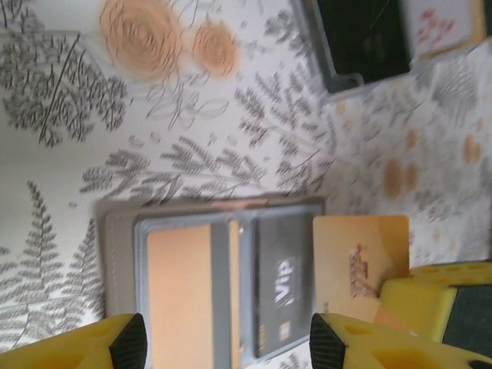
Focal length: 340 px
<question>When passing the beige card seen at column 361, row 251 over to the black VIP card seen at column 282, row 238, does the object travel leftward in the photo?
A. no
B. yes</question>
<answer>B</answer>
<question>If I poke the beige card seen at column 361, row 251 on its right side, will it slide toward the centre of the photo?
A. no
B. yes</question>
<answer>B</answer>
